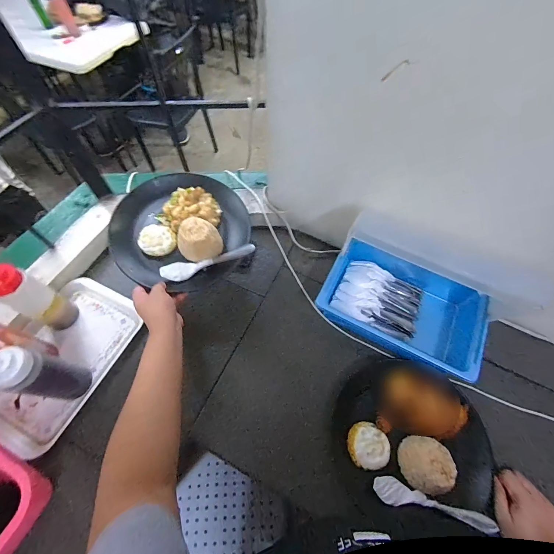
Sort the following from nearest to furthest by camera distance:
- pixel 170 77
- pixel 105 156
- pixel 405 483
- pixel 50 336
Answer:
pixel 405 483 → pixel 50 336 → pixel 170 77 → pixel 105 156

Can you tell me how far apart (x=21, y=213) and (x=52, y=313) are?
89.0 cm

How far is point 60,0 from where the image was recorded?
167.6 centimetres

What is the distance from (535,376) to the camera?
607mm

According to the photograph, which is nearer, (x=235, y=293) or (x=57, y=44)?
(x=235, y=293)

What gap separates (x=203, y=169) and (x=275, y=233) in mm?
1931

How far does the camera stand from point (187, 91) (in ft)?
6.335

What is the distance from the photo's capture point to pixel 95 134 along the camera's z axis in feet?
7.147

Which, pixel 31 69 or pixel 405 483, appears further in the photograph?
pixel 31 69

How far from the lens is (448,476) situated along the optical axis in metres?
0.450

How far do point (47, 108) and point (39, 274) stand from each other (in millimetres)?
2147

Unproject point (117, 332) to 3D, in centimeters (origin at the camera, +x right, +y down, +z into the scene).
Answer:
(-33.7, 11.7, 60.5)

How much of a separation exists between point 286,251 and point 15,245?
2.240 feet

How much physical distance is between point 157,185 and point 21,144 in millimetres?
2131

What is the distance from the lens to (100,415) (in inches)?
21.64

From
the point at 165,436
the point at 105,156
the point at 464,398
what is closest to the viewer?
the point at 165,436

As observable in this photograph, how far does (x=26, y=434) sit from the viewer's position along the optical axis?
0.515 m

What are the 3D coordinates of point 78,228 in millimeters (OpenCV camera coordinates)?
(-470, -113, 678)

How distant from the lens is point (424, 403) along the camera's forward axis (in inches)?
20.28

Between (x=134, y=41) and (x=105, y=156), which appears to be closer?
(x=134, y=41)

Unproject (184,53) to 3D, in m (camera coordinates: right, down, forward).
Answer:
(-0.607, -1.467, 1.885)

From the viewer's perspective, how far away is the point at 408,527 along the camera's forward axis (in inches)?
18.11

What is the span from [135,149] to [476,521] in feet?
9.070
